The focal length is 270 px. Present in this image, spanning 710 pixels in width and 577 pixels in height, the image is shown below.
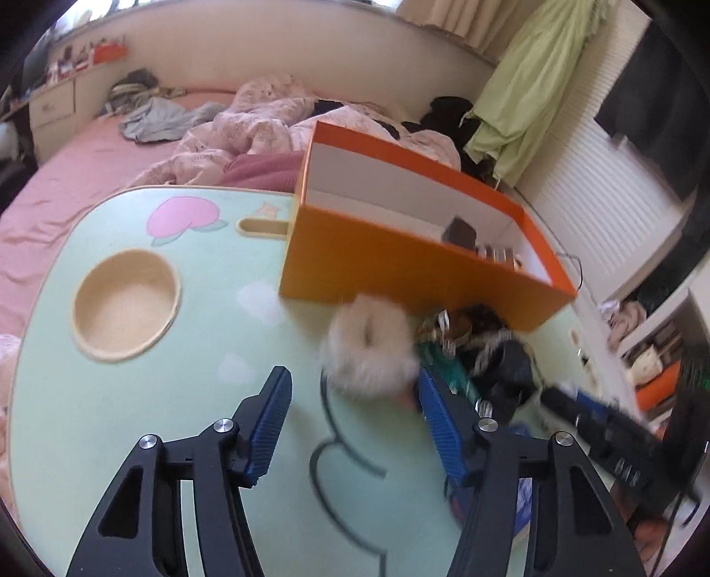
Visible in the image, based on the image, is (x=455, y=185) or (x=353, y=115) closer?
(x=455, y=185)

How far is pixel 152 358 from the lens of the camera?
109mm

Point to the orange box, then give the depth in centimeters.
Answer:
[400,266], 13.7 centimeters

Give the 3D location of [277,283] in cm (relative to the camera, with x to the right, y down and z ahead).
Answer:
(-4.8, -1.1, 16.4)

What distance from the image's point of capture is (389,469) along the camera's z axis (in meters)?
0.119

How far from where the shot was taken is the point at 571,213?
672 millimetres

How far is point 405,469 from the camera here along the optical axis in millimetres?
121

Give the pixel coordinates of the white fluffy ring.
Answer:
(368, 346)

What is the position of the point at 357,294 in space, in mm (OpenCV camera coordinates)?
(1, -4, 157)

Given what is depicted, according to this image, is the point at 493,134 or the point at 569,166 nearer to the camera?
the point at 569,166

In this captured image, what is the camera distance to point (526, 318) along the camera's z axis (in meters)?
0.202

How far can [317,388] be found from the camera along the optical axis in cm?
13.4

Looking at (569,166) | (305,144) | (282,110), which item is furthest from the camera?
(569,166)

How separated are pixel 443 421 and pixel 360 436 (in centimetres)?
5.7

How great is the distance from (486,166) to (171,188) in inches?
42.40

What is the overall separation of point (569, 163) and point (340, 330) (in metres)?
1.042

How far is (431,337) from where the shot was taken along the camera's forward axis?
0.151 metres

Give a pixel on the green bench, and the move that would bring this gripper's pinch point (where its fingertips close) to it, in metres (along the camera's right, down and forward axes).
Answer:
(133, 400), offset (-0.106, 0.012, -0.038)

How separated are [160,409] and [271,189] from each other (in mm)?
215

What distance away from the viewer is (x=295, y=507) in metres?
0.094
